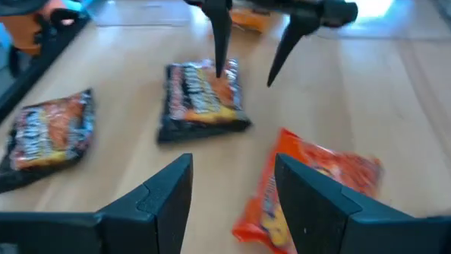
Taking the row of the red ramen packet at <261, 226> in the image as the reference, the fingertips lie above it.
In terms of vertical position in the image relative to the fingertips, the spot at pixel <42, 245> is further down.
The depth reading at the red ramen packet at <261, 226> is 23.0cm.
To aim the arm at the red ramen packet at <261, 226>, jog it 3.8cm to the right and 11.7cm down.
